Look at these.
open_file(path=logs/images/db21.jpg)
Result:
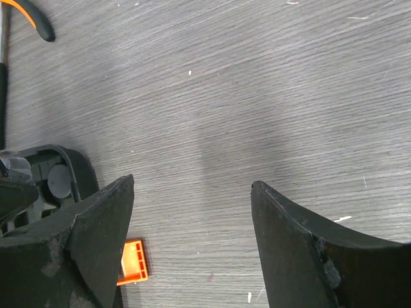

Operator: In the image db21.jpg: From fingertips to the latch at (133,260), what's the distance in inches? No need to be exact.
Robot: 6 inches.
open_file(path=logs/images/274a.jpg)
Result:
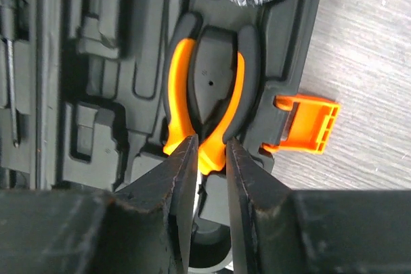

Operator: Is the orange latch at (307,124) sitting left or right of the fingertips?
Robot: Right.
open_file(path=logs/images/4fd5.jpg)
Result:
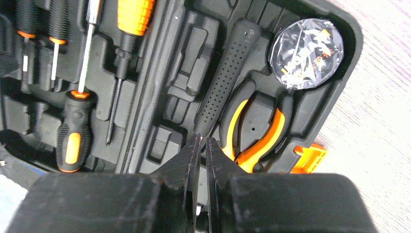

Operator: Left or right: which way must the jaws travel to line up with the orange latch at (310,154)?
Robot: Right.
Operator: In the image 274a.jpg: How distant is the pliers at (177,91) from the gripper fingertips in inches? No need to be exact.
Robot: 2 inches.
